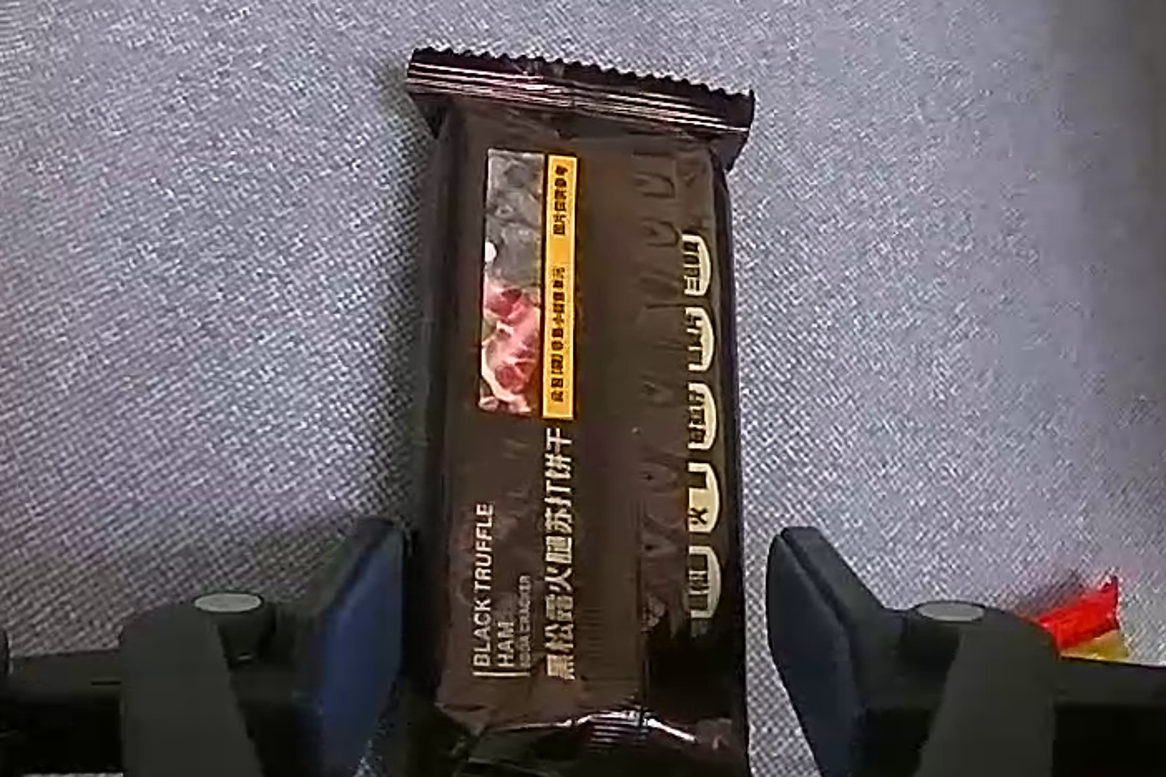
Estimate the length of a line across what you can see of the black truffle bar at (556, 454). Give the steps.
Physical span: about 4.4 cm
Edge pixels: (423, 452), (736, 459)
Span in the image = sqrt((736 - 423)^2 + (459 - 452)^2) = 313 px
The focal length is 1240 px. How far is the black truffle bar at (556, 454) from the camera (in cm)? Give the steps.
Depth = focal length * physical span / span in the image = 1240 * 4.4 / 313 = 17.4 cm
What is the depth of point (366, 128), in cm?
19.8
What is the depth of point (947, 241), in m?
0.222
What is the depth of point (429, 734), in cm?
14.9
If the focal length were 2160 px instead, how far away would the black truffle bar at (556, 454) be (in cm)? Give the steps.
Depth = focal length * physical span / span in the image = 2160 * 4.4 / 313 = 30.4 cm
